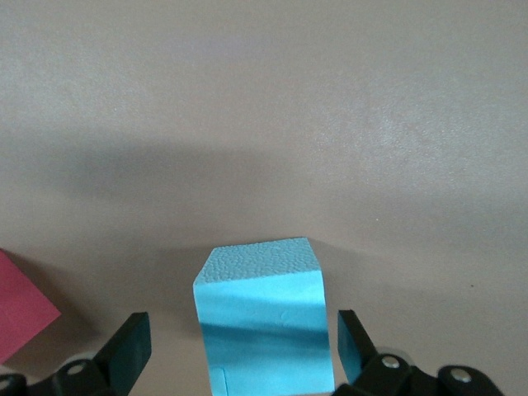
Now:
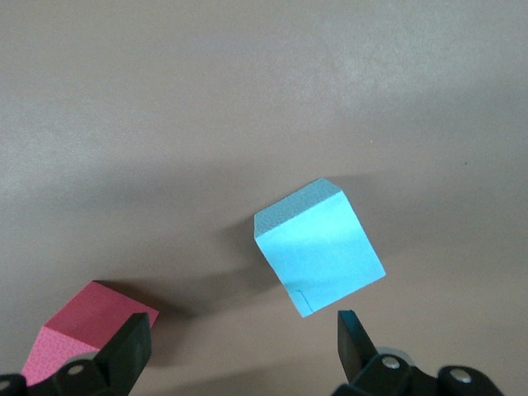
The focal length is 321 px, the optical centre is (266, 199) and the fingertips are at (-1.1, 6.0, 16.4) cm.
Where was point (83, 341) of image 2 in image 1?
out of view
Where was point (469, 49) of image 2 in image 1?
[522, 163]
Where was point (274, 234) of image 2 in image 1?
[219, 289]
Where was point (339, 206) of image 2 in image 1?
[310, 288]
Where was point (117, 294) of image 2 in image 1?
[21, 275]
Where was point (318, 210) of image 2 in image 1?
[283, 283]
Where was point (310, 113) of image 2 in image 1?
[322, 161]
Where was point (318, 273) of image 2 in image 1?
[254, 358]
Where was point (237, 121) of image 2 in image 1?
[236, 137]
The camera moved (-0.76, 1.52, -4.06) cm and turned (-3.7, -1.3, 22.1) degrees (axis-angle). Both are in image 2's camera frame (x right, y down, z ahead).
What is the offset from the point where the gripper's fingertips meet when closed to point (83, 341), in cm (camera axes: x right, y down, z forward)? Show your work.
Same point in image 1: out of view, so can't triangulate
Depth ≈ 20.2 cm
Right of the camera ≈ -11.7 cm
Down from the camera ≈ 9.1 cm
Offset = (right, down, depth) - fingertips = (-11.7, 9.1, 20.2) - (-1.1, 6.0, 16.4) = (-10.6, 3.1, 3.8) cm
Between the fingers? no
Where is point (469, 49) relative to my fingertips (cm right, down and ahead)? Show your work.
Same point in image 1: (522, 163)
Lens distortion: small
With the camera's turn undone = (522, 163) rotated by (3.7, 1.3, -22.1) degrees = (501, 42)
Disparity in x = 501 - 469 = 32 px
Pixels from centre = 501 - 266 = 235 px
Depth = (focal length * move right - pixels from centre * move ahead) / disparity = (321 * (-0.76) - 235 * (-4.06)) / 32 = (-243.96 - (-954.1)) / 32 = 710.14 / 32 = 22.2 cm
Right of the camera ≈ 14.3 cm
Down from the camera ≈ -10.6 cm
Offset = (right, down, depth) - fingertips = (14.3, -10.6, 22.2) - (-1.1, 6.0, 16.4) = (15.4, -16.6, 5.8) cm
Between the fingers? no
